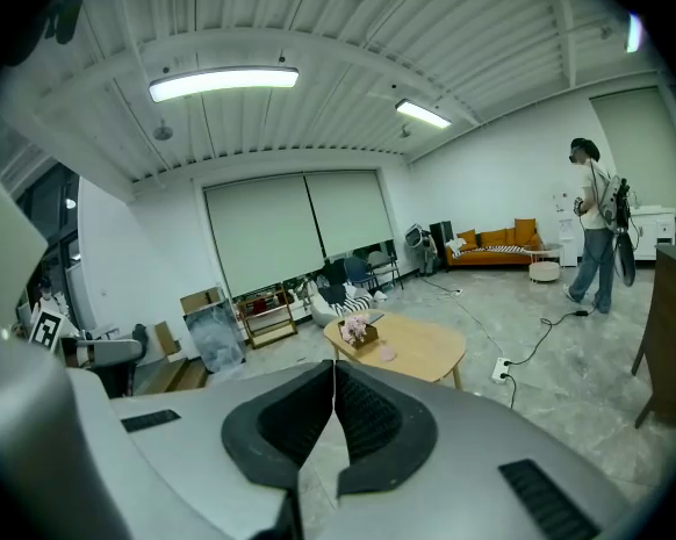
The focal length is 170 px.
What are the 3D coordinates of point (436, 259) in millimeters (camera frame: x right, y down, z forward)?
(2116, -231, 3500)

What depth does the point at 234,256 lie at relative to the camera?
2532mm

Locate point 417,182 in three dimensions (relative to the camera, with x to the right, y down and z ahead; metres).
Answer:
(1.997, -2.192, 3.938)

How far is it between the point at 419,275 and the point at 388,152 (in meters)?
2.967

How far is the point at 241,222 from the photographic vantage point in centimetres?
258.3

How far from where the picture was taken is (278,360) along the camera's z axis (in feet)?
5.975

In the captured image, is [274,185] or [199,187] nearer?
[199,187]

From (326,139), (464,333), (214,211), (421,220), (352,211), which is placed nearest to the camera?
(464,333)

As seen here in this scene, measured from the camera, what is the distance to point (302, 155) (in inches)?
108.18

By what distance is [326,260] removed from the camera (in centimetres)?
323.4

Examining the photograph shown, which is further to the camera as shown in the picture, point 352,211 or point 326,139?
point 352,211

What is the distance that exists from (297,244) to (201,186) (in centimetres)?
186.3

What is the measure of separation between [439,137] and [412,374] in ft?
14.272

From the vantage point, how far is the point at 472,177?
2.810 metres

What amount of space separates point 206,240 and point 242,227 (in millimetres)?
615

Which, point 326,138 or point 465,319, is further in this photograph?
point 326,138

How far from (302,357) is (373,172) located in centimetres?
398.8

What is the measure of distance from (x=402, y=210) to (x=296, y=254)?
8.479 feet

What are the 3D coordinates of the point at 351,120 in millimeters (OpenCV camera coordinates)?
(211, -2306, 2220)

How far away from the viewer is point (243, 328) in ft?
7.908

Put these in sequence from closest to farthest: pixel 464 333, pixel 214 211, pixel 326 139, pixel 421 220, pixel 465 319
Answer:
pixel 464 333
pixel 465 319
pixel 214 211
pixel 326 139
pixel 421 220

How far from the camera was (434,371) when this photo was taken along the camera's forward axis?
61.2 centimetres

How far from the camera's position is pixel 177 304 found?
1.960 meters
